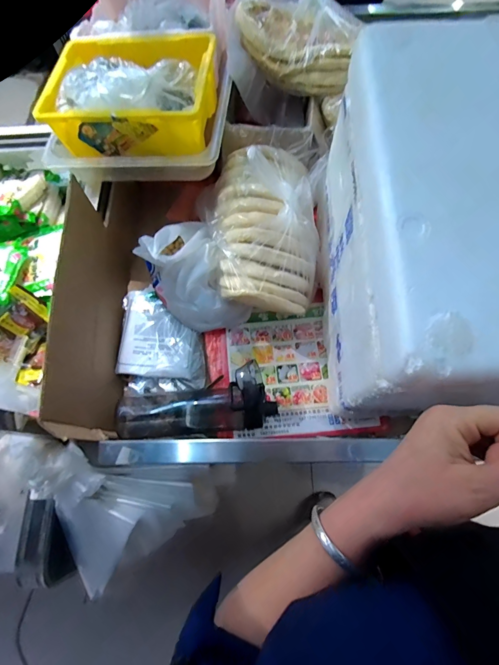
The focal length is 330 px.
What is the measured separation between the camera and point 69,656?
104.0cm

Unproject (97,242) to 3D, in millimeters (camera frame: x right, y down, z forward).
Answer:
(-271, -159, 593)

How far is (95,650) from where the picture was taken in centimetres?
104.4

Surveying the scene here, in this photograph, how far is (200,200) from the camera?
650 millimetres

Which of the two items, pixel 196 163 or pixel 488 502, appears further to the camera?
pixel 196 163

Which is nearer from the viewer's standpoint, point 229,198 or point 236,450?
point 236,450

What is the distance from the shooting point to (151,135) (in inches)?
22.52

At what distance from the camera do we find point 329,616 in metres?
0.230

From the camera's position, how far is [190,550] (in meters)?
1.020

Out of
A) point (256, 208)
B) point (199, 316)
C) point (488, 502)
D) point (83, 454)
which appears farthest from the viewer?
point (199, 316)

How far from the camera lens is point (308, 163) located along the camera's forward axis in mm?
685

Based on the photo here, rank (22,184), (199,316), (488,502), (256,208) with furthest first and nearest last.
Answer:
(22,184)
(199,316)
(256,208)
(488,502)

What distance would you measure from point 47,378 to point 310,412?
41.4 centimetres

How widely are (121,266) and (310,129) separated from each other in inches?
18.37

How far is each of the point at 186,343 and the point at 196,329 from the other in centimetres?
3.3

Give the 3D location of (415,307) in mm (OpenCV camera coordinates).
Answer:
(141, -22, 285)

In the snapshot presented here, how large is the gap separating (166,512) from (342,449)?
0.919 ft

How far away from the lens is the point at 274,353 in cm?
63.5

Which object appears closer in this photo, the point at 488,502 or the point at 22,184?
the point at 488,502

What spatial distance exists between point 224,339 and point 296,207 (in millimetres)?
273

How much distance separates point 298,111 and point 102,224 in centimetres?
50.4

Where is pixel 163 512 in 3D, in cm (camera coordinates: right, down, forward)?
(-12.8, 27.0, 50.0)

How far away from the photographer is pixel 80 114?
0.532m
